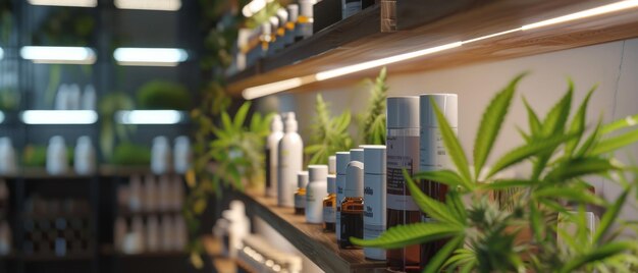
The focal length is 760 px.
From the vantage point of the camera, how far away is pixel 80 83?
19.7 feet

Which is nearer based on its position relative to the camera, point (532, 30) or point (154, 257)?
point (532, 30)

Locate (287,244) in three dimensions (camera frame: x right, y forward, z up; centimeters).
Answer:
(-12, 304, -43)

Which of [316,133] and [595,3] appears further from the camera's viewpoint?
[316,133]

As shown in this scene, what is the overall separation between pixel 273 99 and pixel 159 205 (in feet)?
7.29

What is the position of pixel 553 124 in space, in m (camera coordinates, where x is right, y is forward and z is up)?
(0.23, 0.75, 0.01)

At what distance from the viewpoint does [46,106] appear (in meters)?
5.96

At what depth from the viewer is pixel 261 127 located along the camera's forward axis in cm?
332

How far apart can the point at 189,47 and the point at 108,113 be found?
2.67ft

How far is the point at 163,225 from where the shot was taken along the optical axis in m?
5.84

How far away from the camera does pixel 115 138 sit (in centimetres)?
595

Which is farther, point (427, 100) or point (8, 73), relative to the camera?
point (8, 73)

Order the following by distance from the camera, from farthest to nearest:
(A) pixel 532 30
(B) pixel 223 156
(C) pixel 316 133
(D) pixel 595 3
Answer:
(B) pixel 223 156
(C) pixel 316 133
(A) pixel 532 30
(D) pixel 595 3

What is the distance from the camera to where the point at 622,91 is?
1.14 m

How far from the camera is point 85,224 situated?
573 cm

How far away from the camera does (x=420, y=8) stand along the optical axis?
1049mm

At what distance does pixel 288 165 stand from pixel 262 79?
55 cm

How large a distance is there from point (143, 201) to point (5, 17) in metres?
1.71

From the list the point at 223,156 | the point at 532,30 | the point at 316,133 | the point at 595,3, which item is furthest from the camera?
the point at 223,156

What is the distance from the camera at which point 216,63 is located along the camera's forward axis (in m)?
5.02

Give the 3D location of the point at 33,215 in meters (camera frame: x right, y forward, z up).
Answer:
(-2.10, 5.59, -0.58)

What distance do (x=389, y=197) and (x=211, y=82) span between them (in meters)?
3.89

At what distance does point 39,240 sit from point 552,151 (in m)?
5.46
